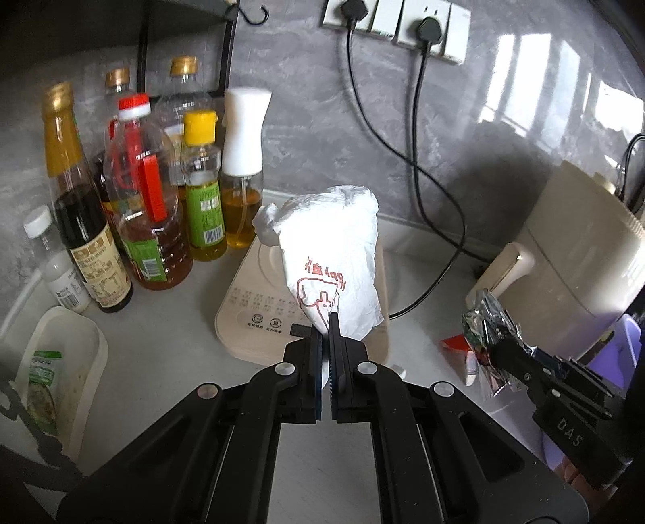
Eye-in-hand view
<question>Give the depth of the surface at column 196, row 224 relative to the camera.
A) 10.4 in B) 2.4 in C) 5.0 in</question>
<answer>A) 10.4 in</answer>
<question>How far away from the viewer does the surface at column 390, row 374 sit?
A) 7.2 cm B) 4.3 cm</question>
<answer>A) 7.2 cm</answer>
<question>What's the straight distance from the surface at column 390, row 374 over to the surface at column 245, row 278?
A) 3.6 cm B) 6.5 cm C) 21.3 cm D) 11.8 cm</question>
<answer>C) 21.3 cm</answer>
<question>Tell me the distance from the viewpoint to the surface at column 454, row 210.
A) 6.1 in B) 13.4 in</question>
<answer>B) 13.4 in</answer>
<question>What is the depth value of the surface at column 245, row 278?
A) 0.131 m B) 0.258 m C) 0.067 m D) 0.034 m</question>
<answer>B) 0.258 m</answer>
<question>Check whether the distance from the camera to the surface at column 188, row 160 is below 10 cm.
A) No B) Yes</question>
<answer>A) No</answer>
